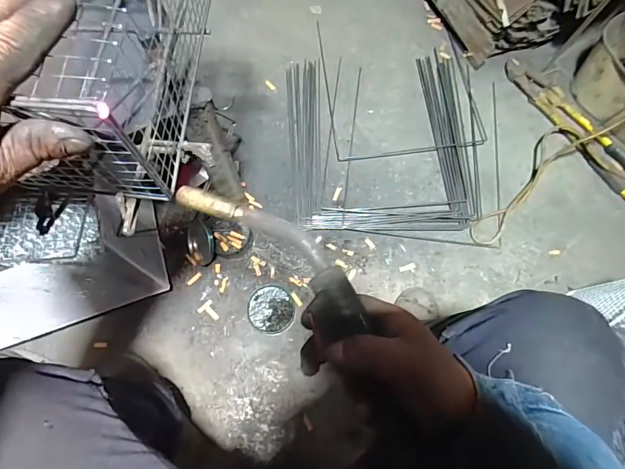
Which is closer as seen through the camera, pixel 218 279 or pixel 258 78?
pixel 218 279

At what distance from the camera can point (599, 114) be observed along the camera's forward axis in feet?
2.741

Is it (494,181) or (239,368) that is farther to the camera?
(494,181)

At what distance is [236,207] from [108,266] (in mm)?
438

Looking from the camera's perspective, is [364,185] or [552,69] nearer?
[364,185]

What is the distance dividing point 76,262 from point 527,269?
2.799 feet

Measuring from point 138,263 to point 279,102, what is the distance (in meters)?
0.509

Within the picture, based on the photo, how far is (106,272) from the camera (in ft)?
2.049

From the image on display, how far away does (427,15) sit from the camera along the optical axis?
0.955 m

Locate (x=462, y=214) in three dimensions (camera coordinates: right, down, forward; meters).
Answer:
(0.331, -0.045, 0.818)

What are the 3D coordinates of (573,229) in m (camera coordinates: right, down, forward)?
(0.579, -0.012, 0.824)

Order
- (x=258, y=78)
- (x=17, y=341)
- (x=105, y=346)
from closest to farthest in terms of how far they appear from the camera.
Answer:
(x=17, y=341) < (x=105, y=346) < (x=258, y=78)

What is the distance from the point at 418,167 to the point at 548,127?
12.24 inches

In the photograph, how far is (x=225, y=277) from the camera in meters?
0.785

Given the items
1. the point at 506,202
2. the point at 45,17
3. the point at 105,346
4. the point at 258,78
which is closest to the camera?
the point at 45,17

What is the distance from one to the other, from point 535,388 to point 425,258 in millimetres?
515

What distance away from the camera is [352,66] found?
0.931 metres

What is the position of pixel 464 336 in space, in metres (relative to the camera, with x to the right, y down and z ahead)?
(0.152, 0.102, 0.371)

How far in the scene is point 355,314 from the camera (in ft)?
0.877

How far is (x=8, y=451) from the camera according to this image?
11.43 inches

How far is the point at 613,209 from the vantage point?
823 millimetres

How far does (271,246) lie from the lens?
0.803 m

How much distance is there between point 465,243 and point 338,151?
1.147ft
